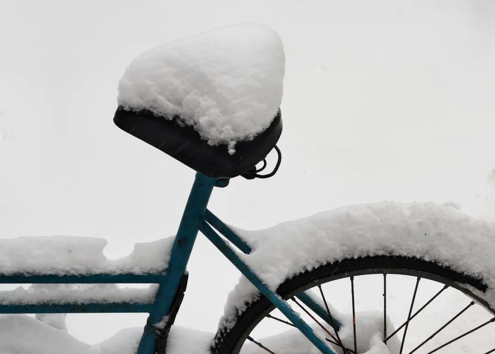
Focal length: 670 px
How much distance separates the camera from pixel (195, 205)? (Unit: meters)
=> Approximately 1.138 m.
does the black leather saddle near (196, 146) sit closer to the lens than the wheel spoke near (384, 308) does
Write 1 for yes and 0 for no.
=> 1
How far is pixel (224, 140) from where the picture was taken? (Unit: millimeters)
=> The camera is 988 mm from pixel (224, 140).
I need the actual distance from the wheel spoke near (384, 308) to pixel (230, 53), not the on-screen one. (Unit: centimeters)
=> Roughly 56.7 cm in a straight line.
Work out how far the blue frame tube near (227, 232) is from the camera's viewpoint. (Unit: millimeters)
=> That's 1179 mm.
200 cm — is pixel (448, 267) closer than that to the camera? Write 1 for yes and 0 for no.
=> 1
